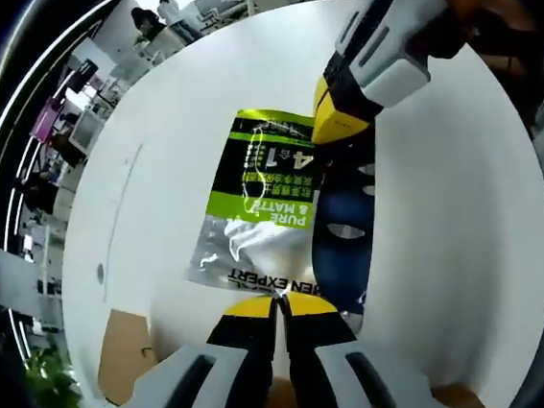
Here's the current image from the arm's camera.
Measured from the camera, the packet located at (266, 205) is 14.3 centimeters away.
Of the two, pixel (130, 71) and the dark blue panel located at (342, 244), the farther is pixel (130, 71).
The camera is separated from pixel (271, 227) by 13.9 centimeters.
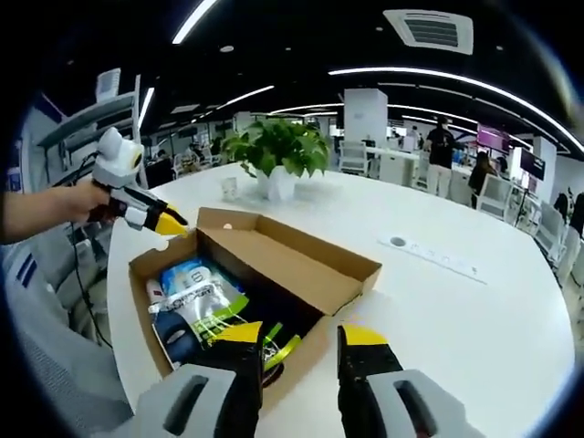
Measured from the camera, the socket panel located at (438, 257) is 36.1 centimeters away.
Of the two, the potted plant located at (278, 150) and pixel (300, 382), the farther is the potted plant located at (278, 150).
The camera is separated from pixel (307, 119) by 541.6 centimeters.
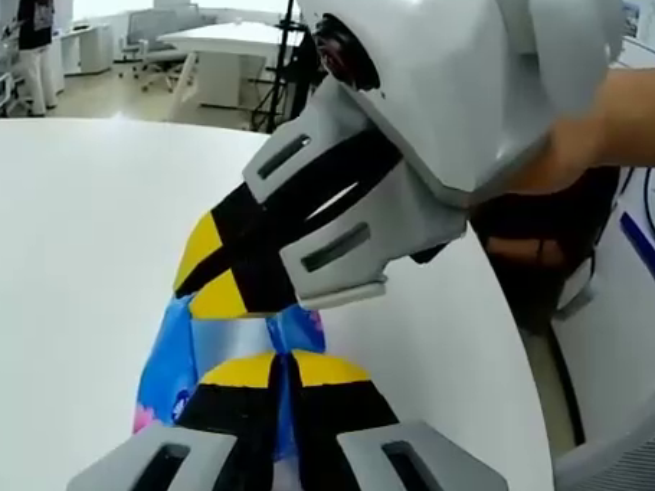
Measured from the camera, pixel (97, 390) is 13.8 centimeters away.
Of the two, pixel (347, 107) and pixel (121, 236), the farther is pixel (121, 236).
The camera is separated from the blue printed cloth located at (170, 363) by 11.8 centimeters.
